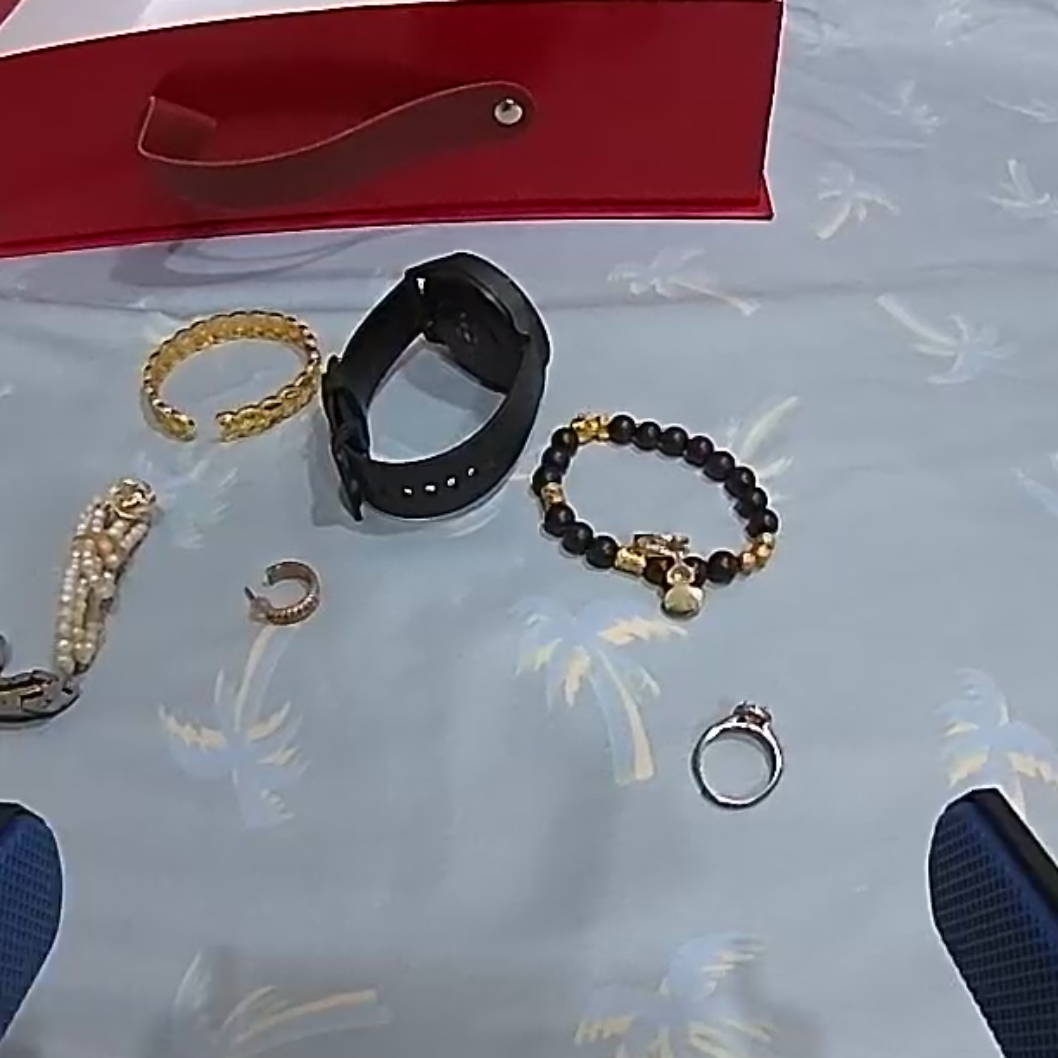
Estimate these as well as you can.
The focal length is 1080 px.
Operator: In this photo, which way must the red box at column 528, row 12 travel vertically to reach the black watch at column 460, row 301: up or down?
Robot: Down
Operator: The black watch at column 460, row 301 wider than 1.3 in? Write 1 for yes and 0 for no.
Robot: 1
